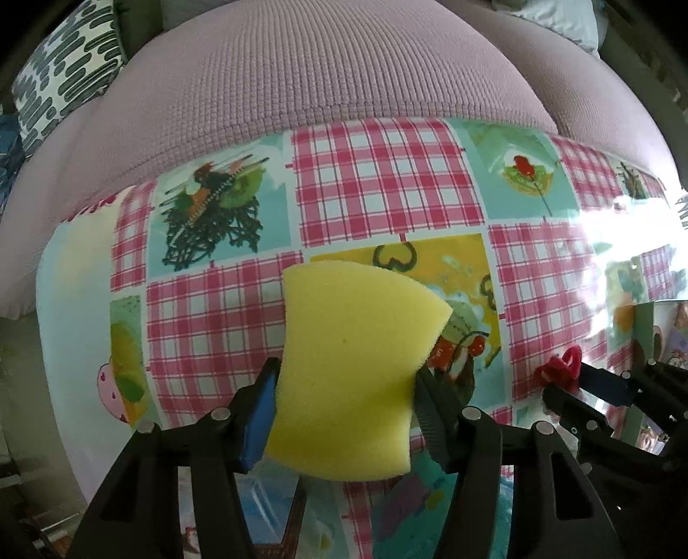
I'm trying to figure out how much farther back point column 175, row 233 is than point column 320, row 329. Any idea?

Around 5.8 cm, I think.

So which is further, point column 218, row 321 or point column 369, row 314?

That's point column 218, row 321.

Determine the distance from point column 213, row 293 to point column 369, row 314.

Approximately 10.7 cm.

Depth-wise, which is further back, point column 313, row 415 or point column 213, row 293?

Point column 213, row 293 is further away.

